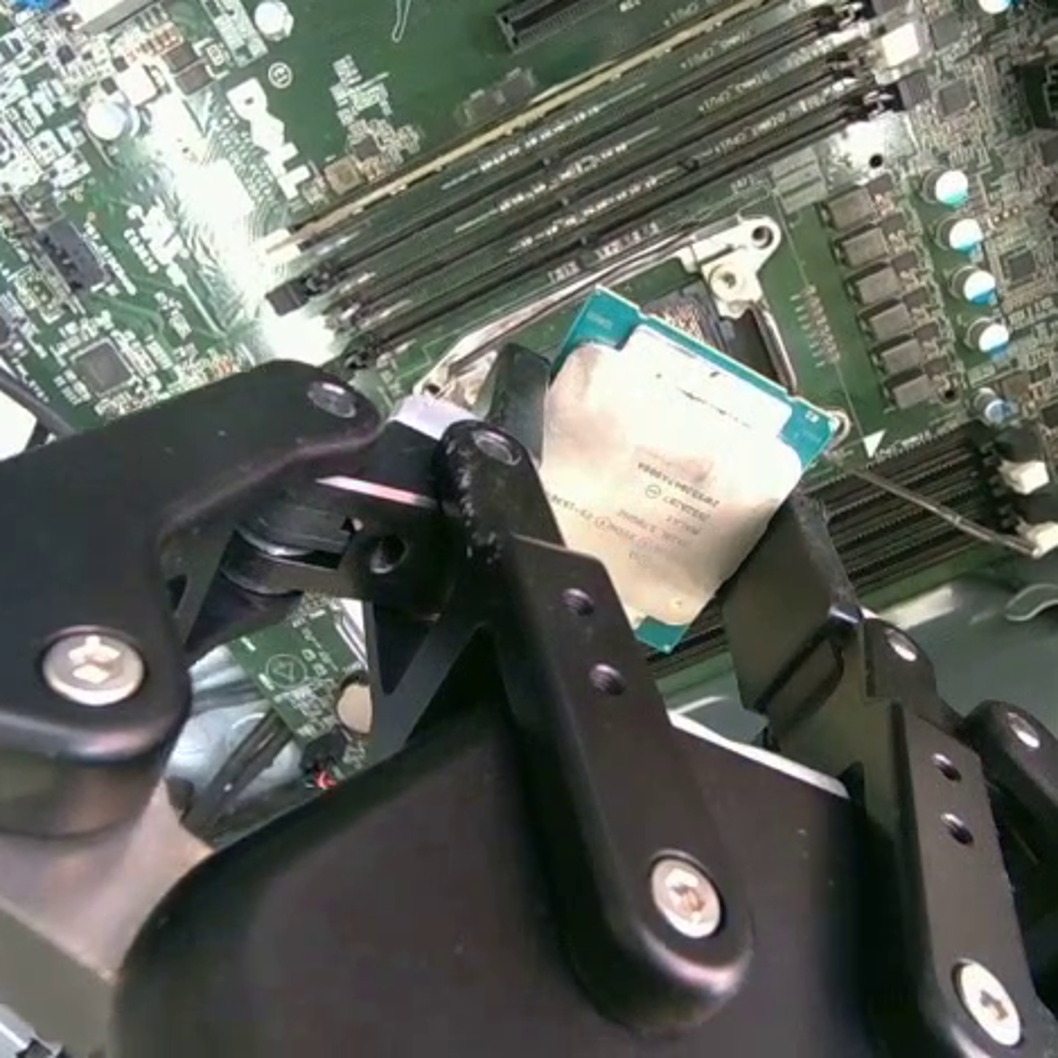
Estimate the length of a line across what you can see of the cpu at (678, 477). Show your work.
Actual size: about 4.4 cm
Endpoints: (553, 377), (757, 540)
Size in the image = sqrt((757 - 553)^2 + (540 - 377)^2) = 261 px
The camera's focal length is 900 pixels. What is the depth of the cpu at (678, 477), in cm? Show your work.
Depth = focal length * actual size / size in the image = 900 * 4.4 / 261 = 15.2 cm
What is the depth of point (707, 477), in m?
0.15
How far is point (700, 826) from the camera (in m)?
0.07
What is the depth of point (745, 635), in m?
0.15
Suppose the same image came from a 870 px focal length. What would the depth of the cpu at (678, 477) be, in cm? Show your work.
Depth = focal length * actual size / size in the image = 870 * 4.4 / 261 = 14.7 cm
